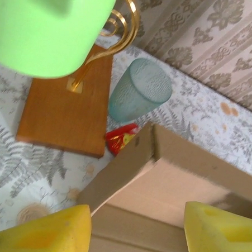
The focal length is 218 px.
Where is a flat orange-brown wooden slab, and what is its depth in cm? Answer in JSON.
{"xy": [65, 112], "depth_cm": 31.6}
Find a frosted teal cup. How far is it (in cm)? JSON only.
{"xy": [137, 90], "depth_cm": 29.3}
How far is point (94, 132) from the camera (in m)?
0.329
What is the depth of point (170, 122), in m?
0.456
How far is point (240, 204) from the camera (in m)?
0.302
